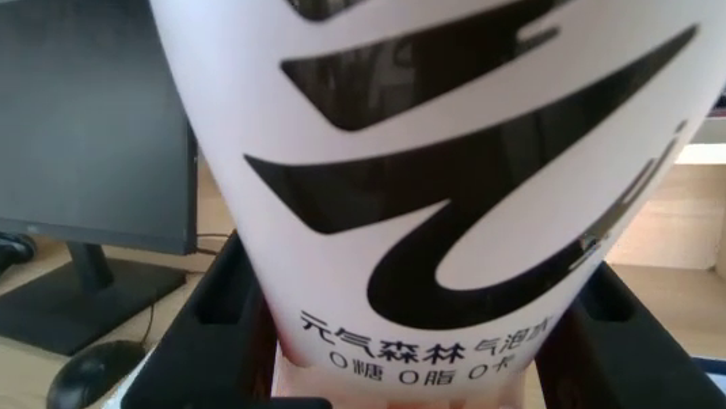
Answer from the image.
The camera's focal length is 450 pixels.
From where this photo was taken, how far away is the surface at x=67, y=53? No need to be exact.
about 518 mm
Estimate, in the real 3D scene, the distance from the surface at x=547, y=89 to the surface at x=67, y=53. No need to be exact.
about 622 mm
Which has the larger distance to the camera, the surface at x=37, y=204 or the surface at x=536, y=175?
the surface at x=37, y=204
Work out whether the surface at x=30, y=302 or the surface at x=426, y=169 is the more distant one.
the surface at x=30, y=302
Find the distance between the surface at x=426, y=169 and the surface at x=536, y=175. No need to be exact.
about 13 mm
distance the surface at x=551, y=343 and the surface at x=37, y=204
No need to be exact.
about 666 mm
